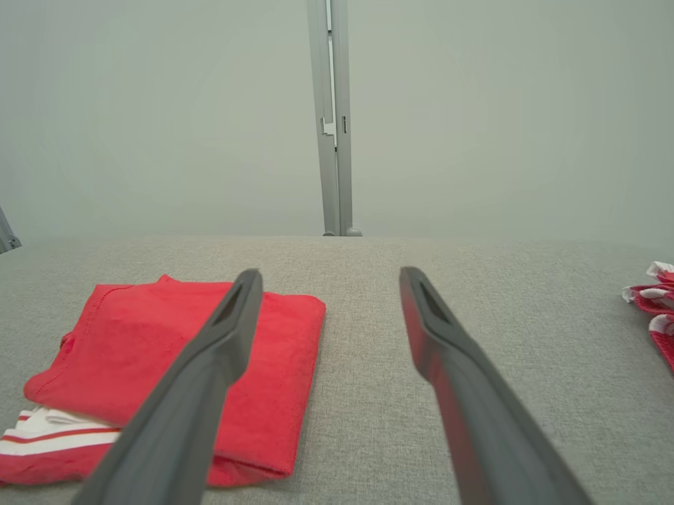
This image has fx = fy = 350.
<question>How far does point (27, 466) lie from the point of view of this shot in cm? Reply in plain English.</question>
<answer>The camera is 20.1 centimeters from point (27, 466).</answer>
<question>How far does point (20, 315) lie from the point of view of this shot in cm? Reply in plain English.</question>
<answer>The camera is 36.2 centimeters from point (20, 315).</answer>
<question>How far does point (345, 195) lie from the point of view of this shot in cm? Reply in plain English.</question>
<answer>The camera is 82.9 centimeters from point (345, 195).</answer>
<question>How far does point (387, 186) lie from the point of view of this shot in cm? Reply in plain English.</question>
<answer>The camera is 81.0 centimeters from point (387, 186).</answer>
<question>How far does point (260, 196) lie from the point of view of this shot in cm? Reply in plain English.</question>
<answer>The camera is 85.0 centimeters from point (260, 196).</answer>
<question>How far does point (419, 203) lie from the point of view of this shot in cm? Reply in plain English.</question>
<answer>The camera is 81.7 centimeters from point (419, 203).</answer>
